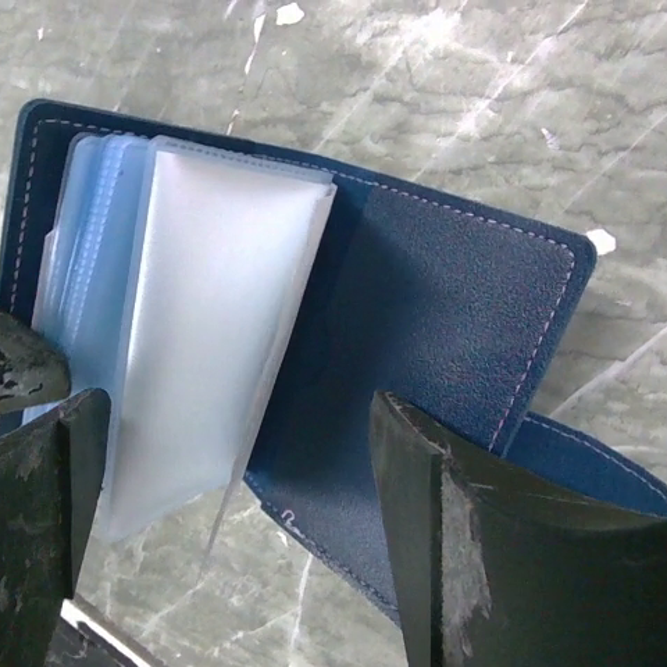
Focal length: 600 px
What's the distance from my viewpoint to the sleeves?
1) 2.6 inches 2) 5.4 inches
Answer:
2) 5.4 inches
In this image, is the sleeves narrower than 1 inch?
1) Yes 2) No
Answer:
2) No
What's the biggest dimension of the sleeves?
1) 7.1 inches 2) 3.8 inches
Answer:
2) 3.8 inches
